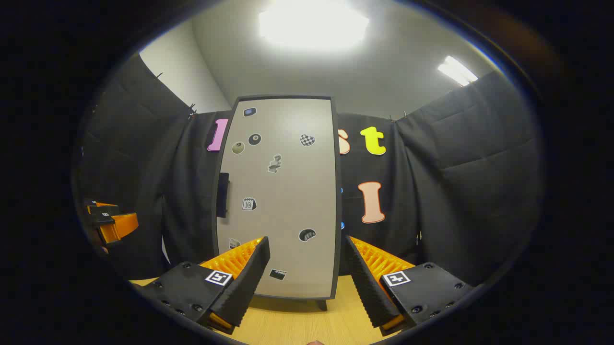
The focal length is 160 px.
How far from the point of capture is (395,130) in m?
1.020

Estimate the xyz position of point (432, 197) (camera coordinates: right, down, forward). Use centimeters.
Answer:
(74.2, 14.5, 67.9)

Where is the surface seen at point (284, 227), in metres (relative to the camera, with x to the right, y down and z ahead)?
(-0.065, 0.162, 0.397)

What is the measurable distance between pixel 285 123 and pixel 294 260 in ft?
1.580

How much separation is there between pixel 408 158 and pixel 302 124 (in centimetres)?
84.7

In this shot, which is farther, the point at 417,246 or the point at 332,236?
the point at 417,246

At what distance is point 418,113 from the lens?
2.634 feet

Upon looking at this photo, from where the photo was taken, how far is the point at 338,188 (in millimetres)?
416

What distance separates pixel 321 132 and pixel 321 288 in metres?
0.563

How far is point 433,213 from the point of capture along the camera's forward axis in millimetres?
651

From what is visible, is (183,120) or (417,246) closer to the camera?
(417,246)

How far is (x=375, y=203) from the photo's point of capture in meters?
0.925

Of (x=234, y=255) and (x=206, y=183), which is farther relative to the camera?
(x=206, y=183)

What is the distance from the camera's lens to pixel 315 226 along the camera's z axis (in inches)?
15.58

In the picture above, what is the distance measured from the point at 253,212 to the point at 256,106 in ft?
1.385

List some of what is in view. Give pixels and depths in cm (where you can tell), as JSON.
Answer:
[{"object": "dark handle", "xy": [222, 195], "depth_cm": 37.5}, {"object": "cabinet", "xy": [278, 196], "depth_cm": 41.5}, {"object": "wooden table", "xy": [297, 326]}]

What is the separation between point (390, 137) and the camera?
1028 mm

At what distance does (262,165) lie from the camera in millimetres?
435
